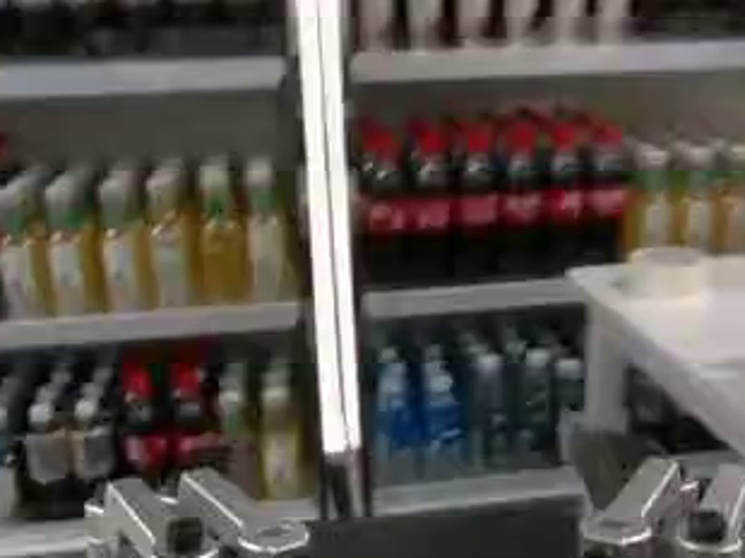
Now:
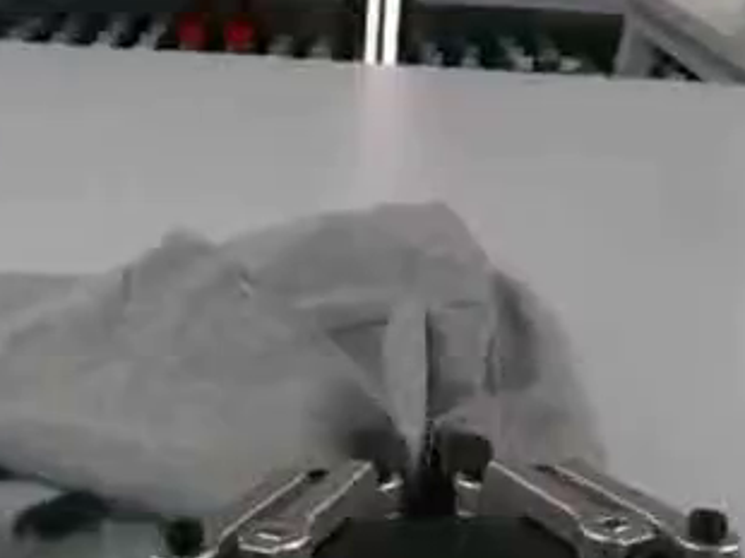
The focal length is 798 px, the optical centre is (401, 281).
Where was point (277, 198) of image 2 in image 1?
out of view
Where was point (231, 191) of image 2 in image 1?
out of view
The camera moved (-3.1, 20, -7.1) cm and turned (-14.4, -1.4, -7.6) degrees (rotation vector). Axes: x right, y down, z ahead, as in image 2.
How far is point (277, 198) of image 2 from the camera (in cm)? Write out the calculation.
In image 1: out of view, so can't triangulate
Depth ≈ 38.0 cm
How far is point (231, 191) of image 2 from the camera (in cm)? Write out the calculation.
In image 1: out of view, so can't triangulate
Depth ≈ 38.4 cm
